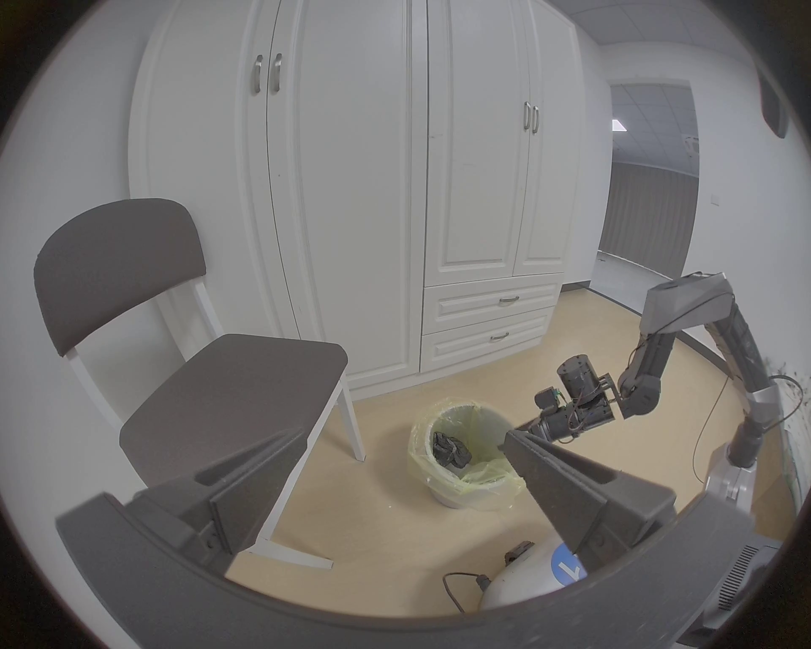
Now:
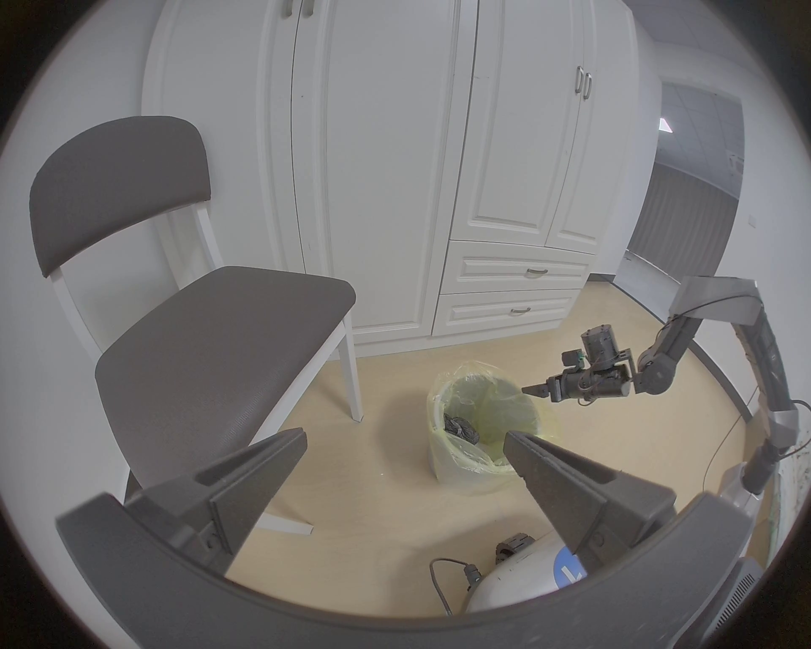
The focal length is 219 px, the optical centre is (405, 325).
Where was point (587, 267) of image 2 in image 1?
[557, 285]
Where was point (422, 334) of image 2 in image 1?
[410, 372]
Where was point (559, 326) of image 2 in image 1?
[539, 342]
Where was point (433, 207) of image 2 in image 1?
[405, 261]
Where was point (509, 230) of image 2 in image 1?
[477, 269]
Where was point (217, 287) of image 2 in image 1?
[224, 357]
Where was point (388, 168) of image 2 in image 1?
[362, 233]
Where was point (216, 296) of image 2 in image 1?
[225, 366]
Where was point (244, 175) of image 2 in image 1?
[235, 250]
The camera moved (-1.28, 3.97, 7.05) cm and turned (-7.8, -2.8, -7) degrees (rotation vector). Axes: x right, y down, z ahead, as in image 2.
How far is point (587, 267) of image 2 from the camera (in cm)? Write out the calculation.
In image 1: (557, 285)
Lens distortion: too large to triangulate
Depth ≈ 82.2 cm
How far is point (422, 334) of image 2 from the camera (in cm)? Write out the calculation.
In image 1: (410, 372)
Lens distortion: small
Without the rotation = (410, 372) rotated by (7.8, 2.8, 7) degrees = (417, 343)
Parallax in y = 343 - 334 = 9 px, too small to triangulate
Depth ≈ 80.7 cm
